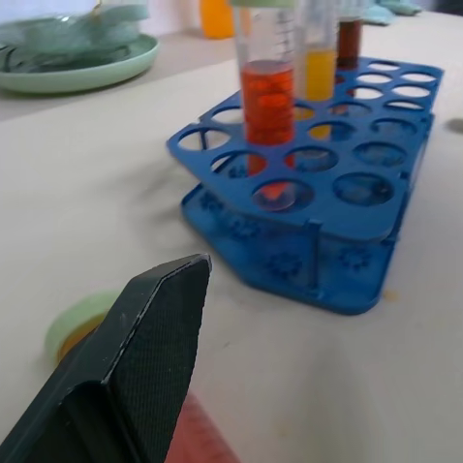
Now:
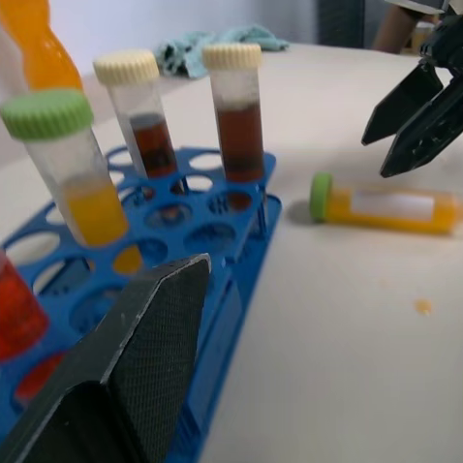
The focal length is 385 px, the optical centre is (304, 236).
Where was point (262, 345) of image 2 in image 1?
[443, 198]
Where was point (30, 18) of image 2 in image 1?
out of view
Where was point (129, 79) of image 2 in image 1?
out of view
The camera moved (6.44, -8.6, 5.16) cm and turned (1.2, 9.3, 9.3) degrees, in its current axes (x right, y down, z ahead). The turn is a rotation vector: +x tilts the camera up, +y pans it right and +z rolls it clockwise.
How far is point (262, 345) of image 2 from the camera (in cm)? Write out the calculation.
In image 1: (443, 198)
Lens distortion: small
Without the rotation = (443, 198) rotated by (-1.2, -9.3, -9.3) degrees = (369, 191)
Disparity in y = 191 - 345 = -154 px
Pixels from centre = 191 - 236 = -45 px
Depth = (focal length · move down - pixels from centre · move ahead) / disparity = (385 · (-8.6) - (-45) · 5.16) / (-154) = (-3311 - (-232.2)) / (-154) = -3078.8 / (-154) = 20.0 cm
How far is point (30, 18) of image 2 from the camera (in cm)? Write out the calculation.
In image 1: out of view, so can't triangulate
Depth ≈ 42.9 cm
